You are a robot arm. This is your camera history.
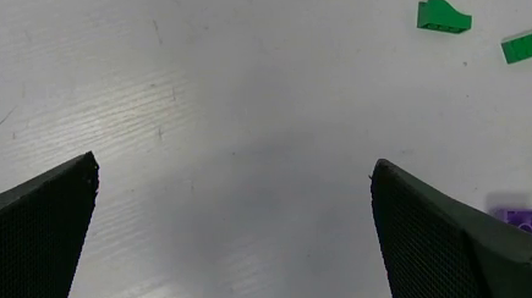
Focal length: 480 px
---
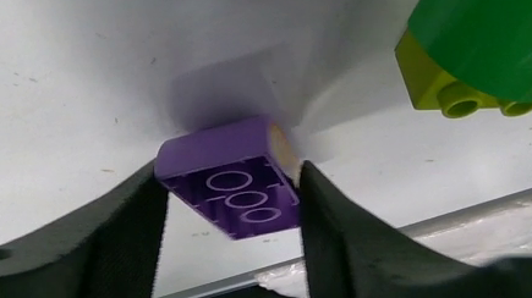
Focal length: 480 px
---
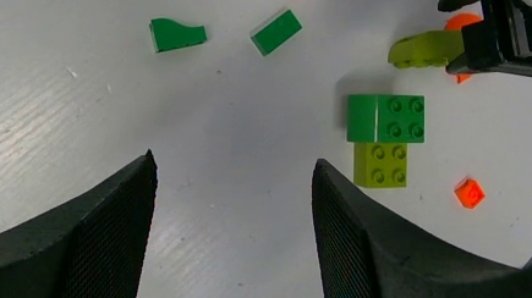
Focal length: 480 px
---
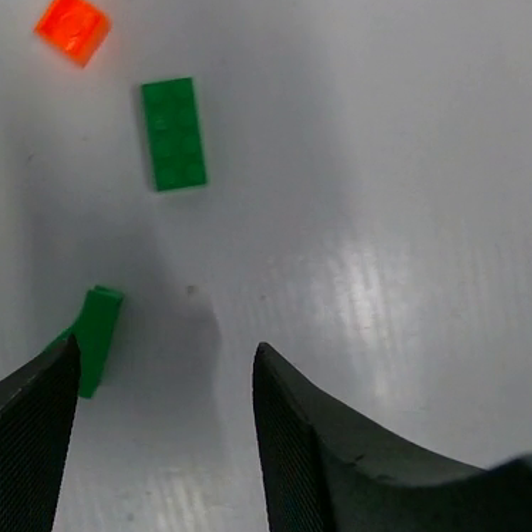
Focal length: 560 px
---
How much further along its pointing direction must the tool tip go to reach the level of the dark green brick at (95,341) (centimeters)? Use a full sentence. To be level with the dark green brick at (95,341), the gripper must still advance 1.0 cm.
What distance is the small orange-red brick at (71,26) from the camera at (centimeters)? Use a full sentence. From where the picture was taken, the small orange-red brick at (71,26) is about 15.9 cm away.
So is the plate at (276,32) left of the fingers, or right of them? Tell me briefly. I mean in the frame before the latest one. The plate at (276,32) lies to the gripper's right.
